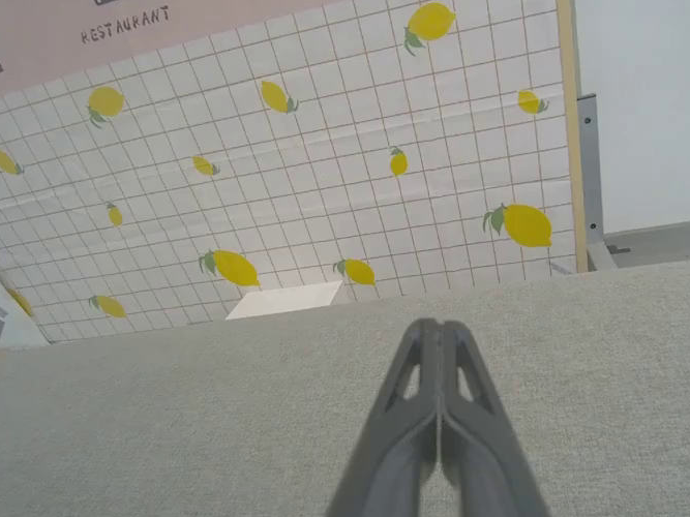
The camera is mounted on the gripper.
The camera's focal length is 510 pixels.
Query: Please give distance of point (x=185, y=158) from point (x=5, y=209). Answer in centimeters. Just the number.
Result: 45.4
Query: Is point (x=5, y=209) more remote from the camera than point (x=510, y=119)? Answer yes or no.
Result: yes
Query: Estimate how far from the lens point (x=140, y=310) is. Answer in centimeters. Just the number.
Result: 121.7
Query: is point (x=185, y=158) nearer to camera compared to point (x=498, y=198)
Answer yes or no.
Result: no
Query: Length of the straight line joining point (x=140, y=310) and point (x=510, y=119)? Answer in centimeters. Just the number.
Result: 90.0
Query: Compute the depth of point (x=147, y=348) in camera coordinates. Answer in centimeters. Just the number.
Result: 50.6
